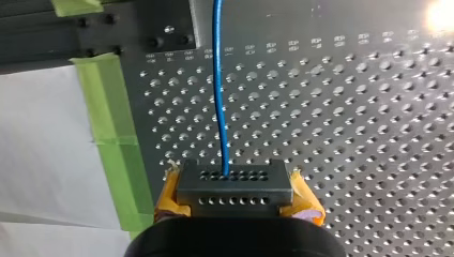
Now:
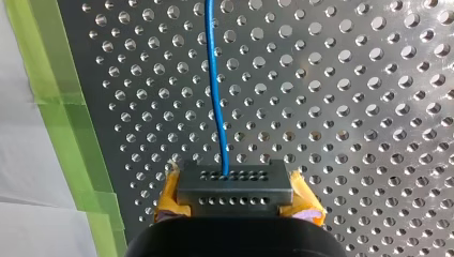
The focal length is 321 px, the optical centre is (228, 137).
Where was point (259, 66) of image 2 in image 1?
[276, 117]
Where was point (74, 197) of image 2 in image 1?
[120, 219]
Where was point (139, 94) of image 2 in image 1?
[182, 137]
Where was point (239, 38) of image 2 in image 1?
[261, 96]
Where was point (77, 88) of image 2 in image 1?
[132, 132]
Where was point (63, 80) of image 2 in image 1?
[121, 127]
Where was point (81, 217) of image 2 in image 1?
[124, 236]
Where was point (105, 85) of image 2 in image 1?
[155, 130]
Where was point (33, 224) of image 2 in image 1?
[80, 243]
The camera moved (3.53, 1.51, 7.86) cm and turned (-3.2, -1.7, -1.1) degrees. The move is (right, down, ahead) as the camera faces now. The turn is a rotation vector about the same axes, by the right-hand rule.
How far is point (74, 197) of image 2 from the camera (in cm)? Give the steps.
Same point in image 1: (120, 219)
Lens distortion: small
Corrected for the turn = (120, 219) rotated by (3.2, 1.7, 1.1) degrees = (130, 198)
Shift in x = 130 - 74 = 56 px
Pixels from centre = 130 - 228 = -98 px
Depth = (focal length * move right - pixels from centre * move ahead) / shift = (321 * 3.53 - (-98) * 7.86) / 56 = (1133.13 - (-770.28)) / 56 = 1903.41 / 56 = 34.0 cm
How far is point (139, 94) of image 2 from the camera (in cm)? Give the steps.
Same point in image 1: (182, 137)
Lens distortion: small
Corrected for the turn = (182, 137) rotated by (3.2, 1.7, 1.1) degrees = (192, 118)
Shift in x = 192 - 139 = 53 px
Pixels from centre = 192 - 228 = -36 px
Depth = (focal length * move right - pixels from centre * move ahead) / shift = (321 * 3.53 - (-36) * 7.86) / 53 = (1133.13 - (-282.96)) / 53 = 1416.09 / 53 = 26.7 cm
